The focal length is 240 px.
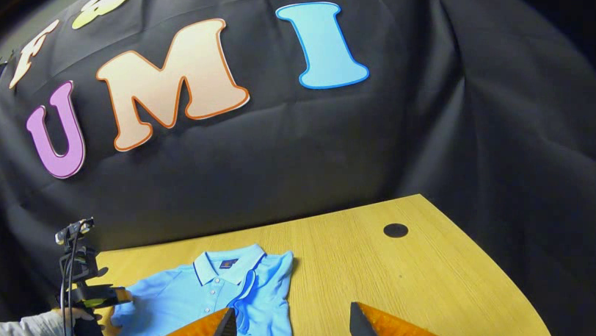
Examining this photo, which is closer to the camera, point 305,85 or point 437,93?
point 305,85

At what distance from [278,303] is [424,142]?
601 millimetres

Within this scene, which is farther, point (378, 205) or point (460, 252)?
point (378, 205)

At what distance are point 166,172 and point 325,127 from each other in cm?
41.0

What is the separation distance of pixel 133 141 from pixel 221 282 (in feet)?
1.41

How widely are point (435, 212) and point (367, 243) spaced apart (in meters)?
0.21

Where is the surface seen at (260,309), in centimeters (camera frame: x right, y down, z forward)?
(-6.0, 25.5, 31.1)

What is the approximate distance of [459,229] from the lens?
0.42 m

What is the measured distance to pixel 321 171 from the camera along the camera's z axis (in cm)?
58.0

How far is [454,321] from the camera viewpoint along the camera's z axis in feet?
0.70

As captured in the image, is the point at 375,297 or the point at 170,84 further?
the point at 170,84

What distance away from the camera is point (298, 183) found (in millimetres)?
581

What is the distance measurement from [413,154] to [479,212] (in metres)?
0.40

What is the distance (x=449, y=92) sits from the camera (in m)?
0.58

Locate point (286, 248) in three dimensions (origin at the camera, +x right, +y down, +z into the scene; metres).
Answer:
(-0.025, 0.199, 0.490)

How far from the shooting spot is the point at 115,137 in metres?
0.45

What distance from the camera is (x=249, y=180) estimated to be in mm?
562

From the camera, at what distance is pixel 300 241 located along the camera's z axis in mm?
506

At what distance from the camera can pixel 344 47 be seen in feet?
1.66

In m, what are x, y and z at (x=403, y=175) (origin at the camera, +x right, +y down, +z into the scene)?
(0.300, 0.014, 0.625)

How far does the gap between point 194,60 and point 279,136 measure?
0.30 metres

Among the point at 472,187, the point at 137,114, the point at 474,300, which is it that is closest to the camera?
the point at 474,300

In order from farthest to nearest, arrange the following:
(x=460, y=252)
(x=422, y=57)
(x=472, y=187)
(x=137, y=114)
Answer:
(x=472, y=187) > (x=422, y=57) > (x=137, y=114) > (x=460, y=252)
